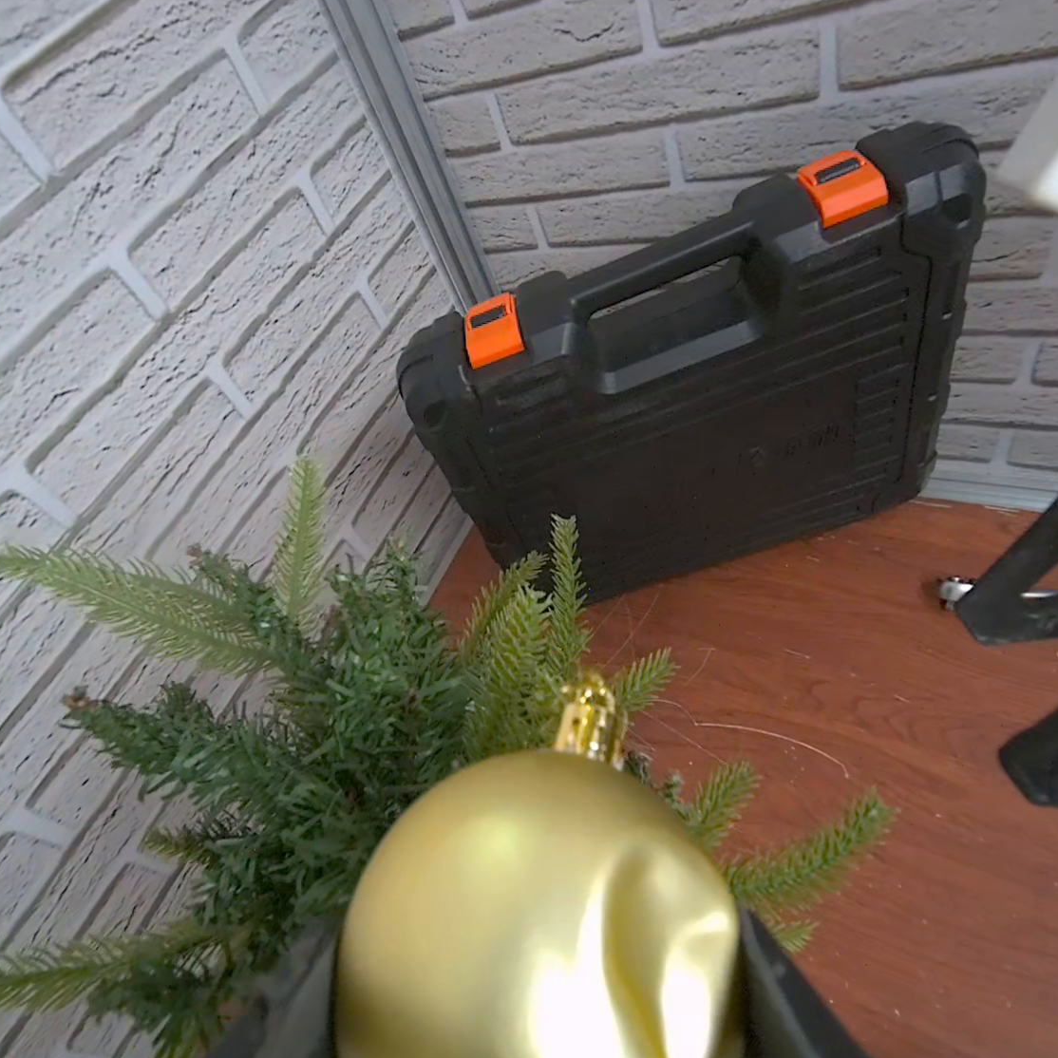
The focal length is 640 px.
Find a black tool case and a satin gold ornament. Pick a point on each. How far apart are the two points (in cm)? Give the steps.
Black tool case: at (713, 415), depth: about 48.1 cm
Satin gold ornament: at (536, 957), depth: about 7.2 cm
Gap across the image: about 19.9 cm
Depth gap = 48.1 - 7.2 = 40.9 cm
Distance = sqrt(gap across the image^2 + depth gap^2) = sqrt(19.9^2 + 40.9^2) = 45.5 cm
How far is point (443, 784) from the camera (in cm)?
8.8
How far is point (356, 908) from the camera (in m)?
0.083
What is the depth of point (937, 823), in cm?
43.6
